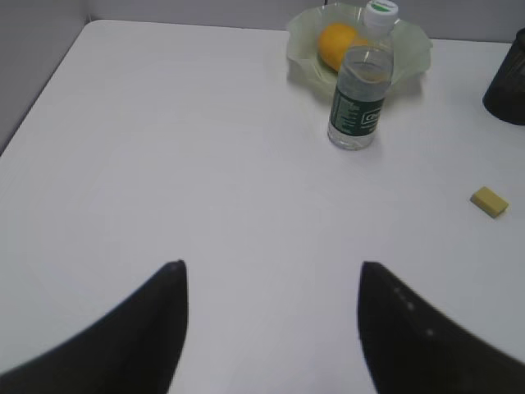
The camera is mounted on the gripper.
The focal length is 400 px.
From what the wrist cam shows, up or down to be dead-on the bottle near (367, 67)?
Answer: Go up.
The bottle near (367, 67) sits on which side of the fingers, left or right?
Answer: Right.
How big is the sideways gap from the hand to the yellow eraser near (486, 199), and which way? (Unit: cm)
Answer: Around 24.1 centimetres right.
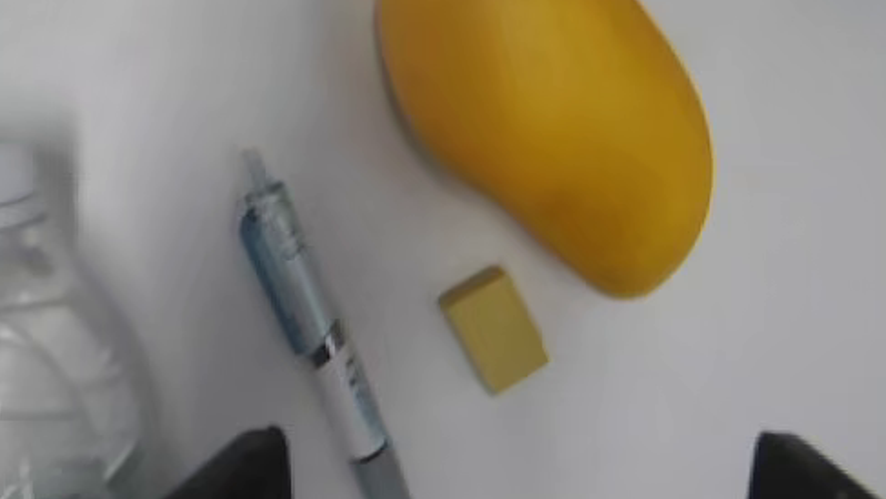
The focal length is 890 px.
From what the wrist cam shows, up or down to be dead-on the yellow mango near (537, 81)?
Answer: Go up.
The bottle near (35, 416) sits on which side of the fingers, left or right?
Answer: Left.
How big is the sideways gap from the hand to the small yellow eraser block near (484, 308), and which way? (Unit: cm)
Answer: Around 0.7 centimetres left.
